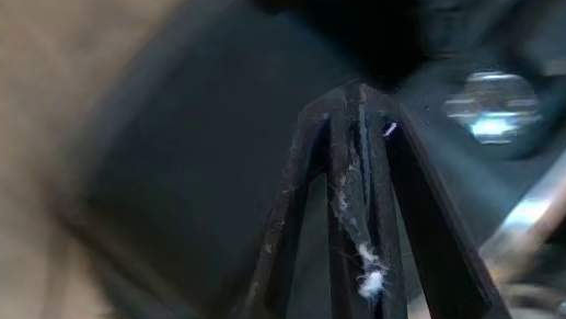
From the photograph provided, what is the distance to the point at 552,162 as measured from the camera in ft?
1.067

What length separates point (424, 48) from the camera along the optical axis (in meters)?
0.351

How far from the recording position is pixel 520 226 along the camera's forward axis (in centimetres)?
31.6

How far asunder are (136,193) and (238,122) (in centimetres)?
8.0

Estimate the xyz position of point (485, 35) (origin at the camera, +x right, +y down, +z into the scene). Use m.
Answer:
(0.099, -0.060, 0.345)

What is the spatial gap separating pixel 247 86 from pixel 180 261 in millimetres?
110

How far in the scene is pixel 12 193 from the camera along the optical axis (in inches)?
19.20

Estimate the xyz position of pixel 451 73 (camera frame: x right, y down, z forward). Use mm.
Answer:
(81, -41, 342)

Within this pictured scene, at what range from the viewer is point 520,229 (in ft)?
1.035

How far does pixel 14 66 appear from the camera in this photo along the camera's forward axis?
1.293 ft

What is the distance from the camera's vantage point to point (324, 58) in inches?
16.91

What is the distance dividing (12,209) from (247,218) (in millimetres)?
193

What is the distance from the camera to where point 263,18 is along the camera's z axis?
44.5 cm

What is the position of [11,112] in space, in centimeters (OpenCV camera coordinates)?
(-16.0, -2.8, 42.0)

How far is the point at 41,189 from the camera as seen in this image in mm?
514
